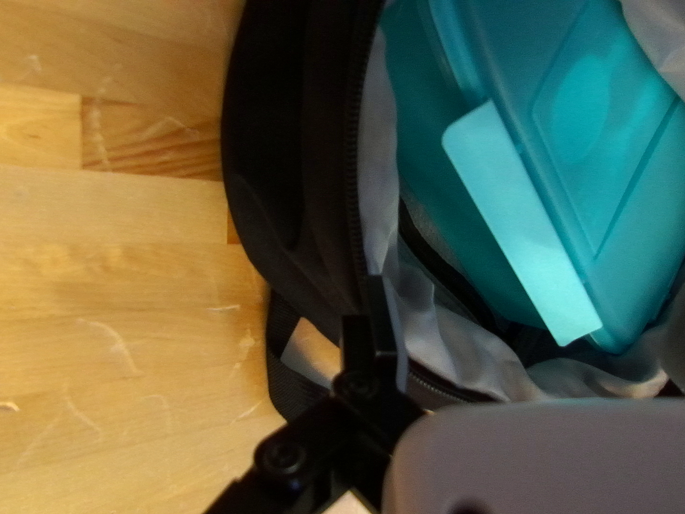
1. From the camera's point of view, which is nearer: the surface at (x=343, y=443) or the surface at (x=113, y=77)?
The surface at (x=343, y=443).
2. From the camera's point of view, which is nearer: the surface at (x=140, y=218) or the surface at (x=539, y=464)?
The surface at (x=539, y=464).
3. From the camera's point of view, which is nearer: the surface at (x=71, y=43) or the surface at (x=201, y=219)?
The surface at (x=71, y=43).
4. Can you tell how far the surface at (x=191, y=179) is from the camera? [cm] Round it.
21 centimeters.
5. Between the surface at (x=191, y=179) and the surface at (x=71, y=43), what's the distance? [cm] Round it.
7 centimeters.
